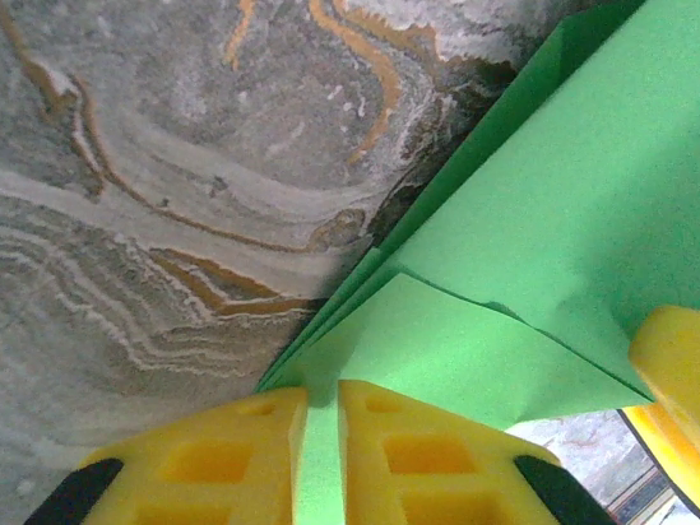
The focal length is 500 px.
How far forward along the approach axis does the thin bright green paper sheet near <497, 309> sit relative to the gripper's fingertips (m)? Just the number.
0.019
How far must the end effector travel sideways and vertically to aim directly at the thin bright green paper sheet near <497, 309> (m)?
right 0.039; up 0.009
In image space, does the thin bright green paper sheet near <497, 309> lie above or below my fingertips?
above
